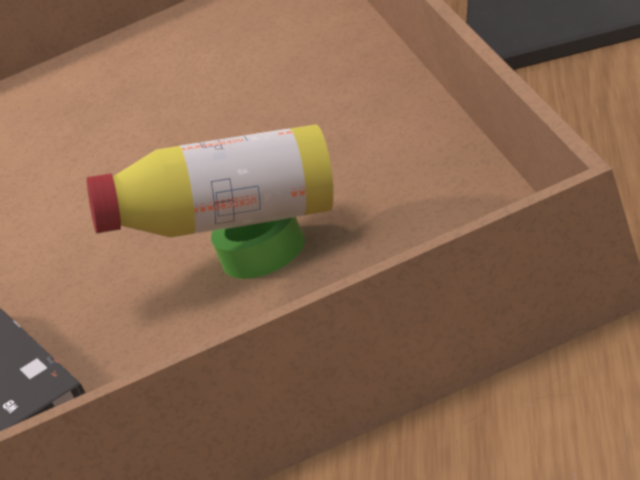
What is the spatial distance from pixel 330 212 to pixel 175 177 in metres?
0.108

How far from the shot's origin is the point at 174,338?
0.893 metres

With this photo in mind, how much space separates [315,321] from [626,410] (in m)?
0.139

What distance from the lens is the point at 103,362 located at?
896 mm

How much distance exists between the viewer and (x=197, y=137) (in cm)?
108.5

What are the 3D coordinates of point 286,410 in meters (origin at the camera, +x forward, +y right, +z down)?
(0.759, -0.015, 0.076)

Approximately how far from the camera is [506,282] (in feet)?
2.490

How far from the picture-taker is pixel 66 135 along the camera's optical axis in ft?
3.793

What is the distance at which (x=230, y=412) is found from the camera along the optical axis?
0.753m

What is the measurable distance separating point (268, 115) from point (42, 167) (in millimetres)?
161

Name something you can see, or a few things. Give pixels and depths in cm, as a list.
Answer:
- bottle (217, 184): 88.0 cm

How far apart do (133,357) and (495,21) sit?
331 mm

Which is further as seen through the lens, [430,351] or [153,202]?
[153,202]

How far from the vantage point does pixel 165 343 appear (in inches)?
35.10

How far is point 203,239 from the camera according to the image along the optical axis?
0.971m

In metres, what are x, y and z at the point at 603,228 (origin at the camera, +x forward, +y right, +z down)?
(0.759, 0.126, -0.005)

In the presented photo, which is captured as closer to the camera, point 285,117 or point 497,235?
point 497,235

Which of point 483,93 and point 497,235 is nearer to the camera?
point 497,235
